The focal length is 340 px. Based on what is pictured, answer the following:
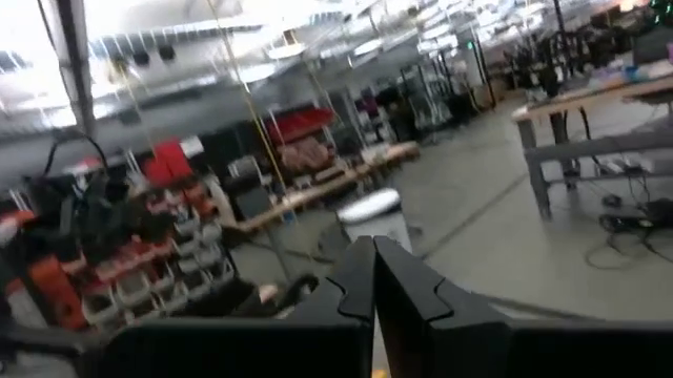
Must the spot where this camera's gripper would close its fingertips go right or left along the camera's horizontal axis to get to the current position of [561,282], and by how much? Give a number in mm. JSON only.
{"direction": "right", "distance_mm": 1201}

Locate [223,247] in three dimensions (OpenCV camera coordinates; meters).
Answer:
(-0.797, 0.388, 2.355)

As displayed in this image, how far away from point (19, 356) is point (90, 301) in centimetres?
167.2

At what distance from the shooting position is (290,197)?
104.22 inches

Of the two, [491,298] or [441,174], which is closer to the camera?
[491,298]

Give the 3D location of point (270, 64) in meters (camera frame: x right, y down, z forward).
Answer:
(-0.928, -1.752, 4.668)

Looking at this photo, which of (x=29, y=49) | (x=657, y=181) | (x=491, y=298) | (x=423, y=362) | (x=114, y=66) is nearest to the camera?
(x=423, y=362)

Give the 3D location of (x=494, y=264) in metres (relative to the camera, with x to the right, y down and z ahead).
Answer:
(1.030, 0.478, 2.223)

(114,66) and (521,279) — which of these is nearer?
(521,279)

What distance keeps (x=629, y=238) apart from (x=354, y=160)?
2.03 meters

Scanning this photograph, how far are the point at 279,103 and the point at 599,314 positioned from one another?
4243 millimetres

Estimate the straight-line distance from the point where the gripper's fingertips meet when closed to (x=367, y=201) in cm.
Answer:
231.5

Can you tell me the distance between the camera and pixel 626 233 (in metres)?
2.02

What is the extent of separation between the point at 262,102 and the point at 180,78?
3.490 ft

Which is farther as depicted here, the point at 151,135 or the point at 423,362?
the point at 151,135

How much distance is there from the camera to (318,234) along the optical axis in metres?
4.06

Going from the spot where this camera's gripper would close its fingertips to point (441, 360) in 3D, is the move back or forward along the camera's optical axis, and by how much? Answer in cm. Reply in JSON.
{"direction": "back", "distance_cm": 5.6}

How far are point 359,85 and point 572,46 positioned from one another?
10.089 ft

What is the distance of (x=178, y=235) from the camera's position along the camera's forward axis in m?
2.21

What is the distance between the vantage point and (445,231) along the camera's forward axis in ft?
9.65

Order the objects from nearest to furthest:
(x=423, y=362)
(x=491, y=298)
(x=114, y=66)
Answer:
(x=423, y=362) → (x=491, y=298) → (x=114, y=66)

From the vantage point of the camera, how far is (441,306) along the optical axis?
62 mm

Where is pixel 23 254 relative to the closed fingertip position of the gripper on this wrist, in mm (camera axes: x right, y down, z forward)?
(-566, 93, 484)

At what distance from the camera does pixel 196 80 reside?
436.6cm

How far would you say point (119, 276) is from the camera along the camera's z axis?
2061 mm

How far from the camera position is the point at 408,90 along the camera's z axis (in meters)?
5.28

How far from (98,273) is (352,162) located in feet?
6.76
